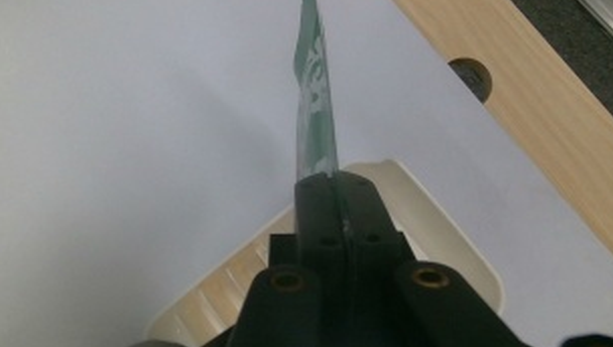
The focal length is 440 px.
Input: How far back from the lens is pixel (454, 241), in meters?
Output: 0.308
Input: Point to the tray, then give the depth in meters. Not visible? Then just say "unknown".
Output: (410, 214), 0.325 meters
